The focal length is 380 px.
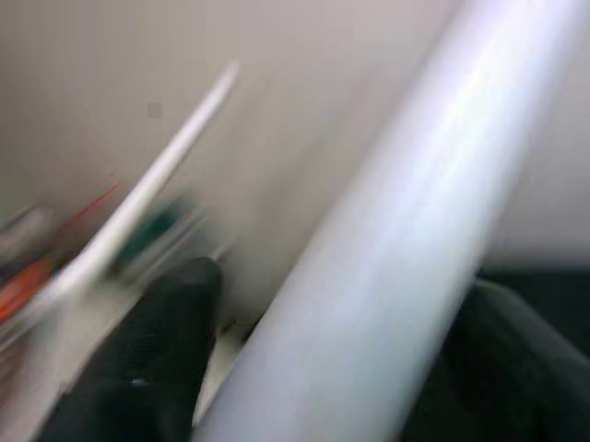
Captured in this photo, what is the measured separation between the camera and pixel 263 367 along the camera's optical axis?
0.07 m

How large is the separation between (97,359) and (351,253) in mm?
48

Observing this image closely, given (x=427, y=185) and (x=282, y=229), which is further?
(x=282, y=229)

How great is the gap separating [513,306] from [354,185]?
0.132 ft

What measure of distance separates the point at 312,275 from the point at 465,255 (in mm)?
31

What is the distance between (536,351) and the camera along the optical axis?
64 mm

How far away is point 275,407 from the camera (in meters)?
0.07

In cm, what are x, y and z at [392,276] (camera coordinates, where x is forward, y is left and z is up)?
(7.1, -1.8, -1.1)

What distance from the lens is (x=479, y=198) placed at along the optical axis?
7.8 cm

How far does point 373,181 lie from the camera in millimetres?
81

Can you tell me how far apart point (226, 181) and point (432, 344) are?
2.355 feet

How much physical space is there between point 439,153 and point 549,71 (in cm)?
4.1

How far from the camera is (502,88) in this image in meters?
0.09

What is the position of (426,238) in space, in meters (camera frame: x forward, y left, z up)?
(0.073, -0.025, -0.004)

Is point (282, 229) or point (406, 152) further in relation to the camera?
point (282, 229)

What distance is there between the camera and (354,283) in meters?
0.07

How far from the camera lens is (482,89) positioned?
0.09m

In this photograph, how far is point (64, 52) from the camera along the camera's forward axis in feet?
2.55

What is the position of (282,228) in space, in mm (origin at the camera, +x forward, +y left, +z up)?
(775, 32, -18)

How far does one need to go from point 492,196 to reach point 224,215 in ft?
2.48

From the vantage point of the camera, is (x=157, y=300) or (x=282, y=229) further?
(x=282, y=229)
